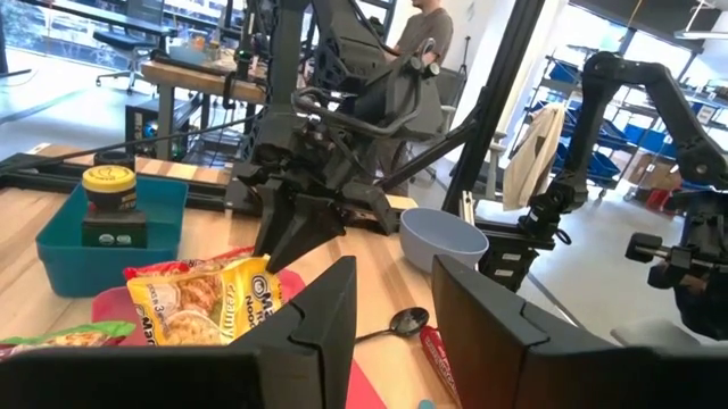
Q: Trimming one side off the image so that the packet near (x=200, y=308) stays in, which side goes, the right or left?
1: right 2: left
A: 1: right
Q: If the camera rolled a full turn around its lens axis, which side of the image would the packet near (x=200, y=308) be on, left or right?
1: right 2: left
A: 2: left
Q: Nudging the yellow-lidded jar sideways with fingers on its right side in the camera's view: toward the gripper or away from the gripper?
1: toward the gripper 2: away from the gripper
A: 2: away from the gripper
